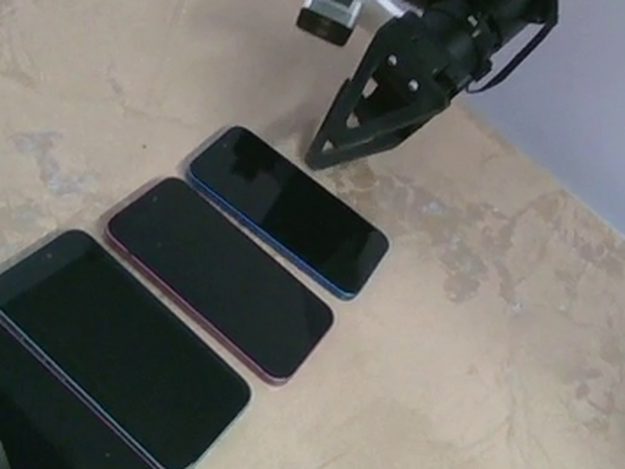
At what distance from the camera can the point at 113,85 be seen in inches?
19.72

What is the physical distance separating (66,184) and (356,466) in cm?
24.8

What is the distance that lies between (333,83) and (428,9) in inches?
6.02

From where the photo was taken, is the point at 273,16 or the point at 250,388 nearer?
the point at 250,388

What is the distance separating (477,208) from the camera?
1.937 ft

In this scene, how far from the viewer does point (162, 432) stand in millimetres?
357

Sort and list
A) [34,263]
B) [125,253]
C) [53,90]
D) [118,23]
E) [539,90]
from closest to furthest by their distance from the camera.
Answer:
[34,263], [125,253], [53,90], [118,23], [539,90]

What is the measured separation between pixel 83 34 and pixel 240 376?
0.969 ft

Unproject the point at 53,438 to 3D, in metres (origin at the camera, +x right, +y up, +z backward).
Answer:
(-0.125, -0.098, -0.333)

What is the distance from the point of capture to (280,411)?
0.401m

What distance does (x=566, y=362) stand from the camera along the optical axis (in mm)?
521

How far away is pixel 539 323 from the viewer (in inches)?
21.11

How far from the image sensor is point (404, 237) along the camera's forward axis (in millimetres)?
531

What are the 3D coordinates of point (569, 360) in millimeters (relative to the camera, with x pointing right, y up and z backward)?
(196, -96, -525)

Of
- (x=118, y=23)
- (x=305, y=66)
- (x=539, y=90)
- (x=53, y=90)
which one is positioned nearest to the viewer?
(x=53, y=90)

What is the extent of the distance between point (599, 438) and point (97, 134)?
0.412 metres

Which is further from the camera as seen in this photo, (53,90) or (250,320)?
(53,90)

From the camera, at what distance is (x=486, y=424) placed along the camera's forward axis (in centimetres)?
45.6

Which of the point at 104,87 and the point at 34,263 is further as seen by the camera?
the point at 104,87

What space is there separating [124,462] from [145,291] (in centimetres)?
10.0

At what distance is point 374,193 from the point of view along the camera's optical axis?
547 millimetres

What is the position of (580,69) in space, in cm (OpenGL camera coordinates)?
(26.4, 16.2, -67.4)

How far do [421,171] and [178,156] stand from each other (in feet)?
0.703
